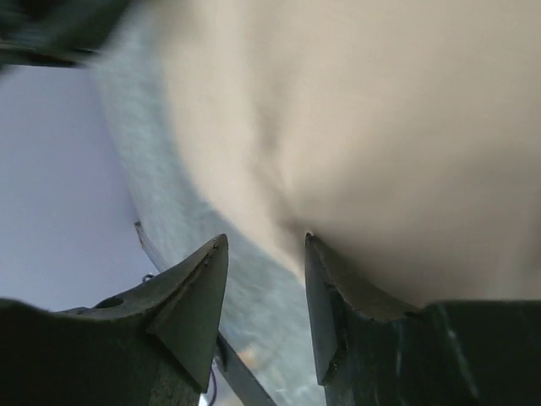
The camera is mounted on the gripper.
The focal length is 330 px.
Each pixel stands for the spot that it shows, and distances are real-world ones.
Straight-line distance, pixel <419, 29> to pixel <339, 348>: 96 mm.
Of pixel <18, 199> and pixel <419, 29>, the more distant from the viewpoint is pixel <18, 199>.
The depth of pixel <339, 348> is 66 mm.
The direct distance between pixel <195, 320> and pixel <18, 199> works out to 673 mm.
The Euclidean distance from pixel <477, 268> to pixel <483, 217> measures 22 mm.
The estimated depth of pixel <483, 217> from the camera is 110 mm.
